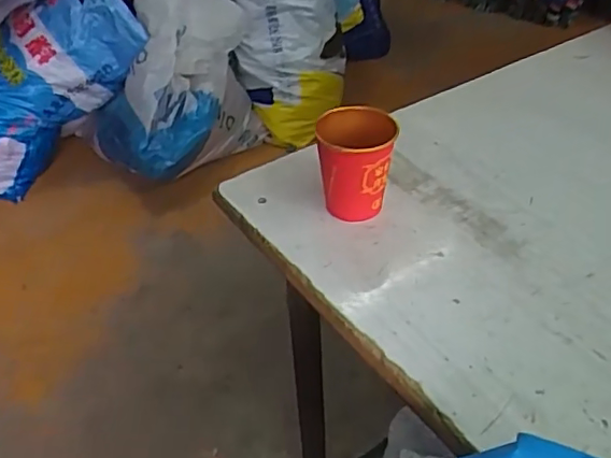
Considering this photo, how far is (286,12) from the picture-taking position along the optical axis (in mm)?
1800

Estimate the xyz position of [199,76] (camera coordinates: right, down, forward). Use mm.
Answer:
(-298, -429, 1729)

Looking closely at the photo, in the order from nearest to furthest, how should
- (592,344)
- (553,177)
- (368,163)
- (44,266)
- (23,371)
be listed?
(592,344) → (368,163) → (553,177) → (23,371) → (44,266)

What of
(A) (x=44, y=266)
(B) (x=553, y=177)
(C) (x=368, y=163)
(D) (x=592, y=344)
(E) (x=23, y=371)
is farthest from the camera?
(A) (x=44, y=266)

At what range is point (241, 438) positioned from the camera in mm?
1253

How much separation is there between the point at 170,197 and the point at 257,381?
716mm

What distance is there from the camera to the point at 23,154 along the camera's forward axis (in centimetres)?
177.3

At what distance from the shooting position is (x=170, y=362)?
1358 millimetres

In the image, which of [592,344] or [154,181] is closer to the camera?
[592,344]

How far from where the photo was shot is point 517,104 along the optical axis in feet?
2.295

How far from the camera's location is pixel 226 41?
66.89 inches

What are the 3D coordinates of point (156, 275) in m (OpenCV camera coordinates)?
(-0.363, 0.114, 1.497)

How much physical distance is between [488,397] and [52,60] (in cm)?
156.8

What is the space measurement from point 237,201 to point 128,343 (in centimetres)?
90.8

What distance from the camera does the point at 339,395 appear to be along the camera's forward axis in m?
1.272

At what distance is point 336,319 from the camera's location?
47.6cm

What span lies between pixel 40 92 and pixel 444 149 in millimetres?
1382

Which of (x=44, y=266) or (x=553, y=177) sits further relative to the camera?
(x=44, y=266)

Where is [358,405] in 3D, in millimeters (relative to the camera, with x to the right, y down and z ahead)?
(110, 366, 1271)

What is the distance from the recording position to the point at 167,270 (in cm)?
150.6

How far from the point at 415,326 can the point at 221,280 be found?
1.007 meters

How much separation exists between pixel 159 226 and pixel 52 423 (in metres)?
0.626

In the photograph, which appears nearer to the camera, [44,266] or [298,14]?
[44,266]
